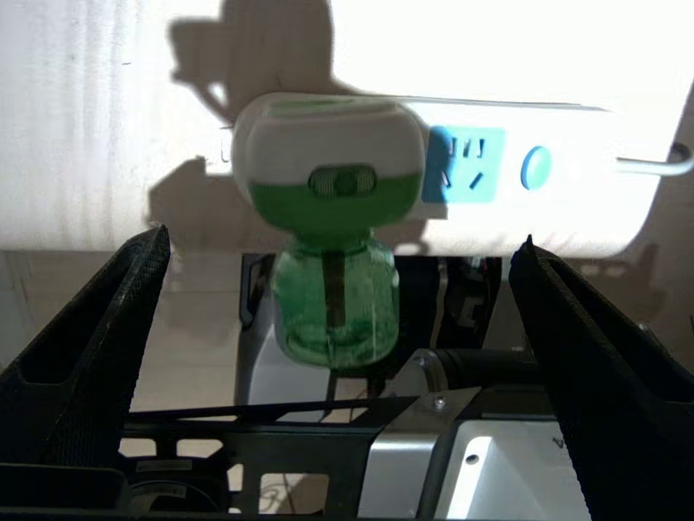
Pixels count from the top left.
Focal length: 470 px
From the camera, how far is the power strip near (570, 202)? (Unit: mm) 232 millimetres.
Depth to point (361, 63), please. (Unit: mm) 219 millimetres.
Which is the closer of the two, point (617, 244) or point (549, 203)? Point (549, 203).
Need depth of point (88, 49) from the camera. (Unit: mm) 198 millimetres.
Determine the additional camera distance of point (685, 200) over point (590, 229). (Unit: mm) 889 millimetres.
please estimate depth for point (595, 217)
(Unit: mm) 271 millimetres.
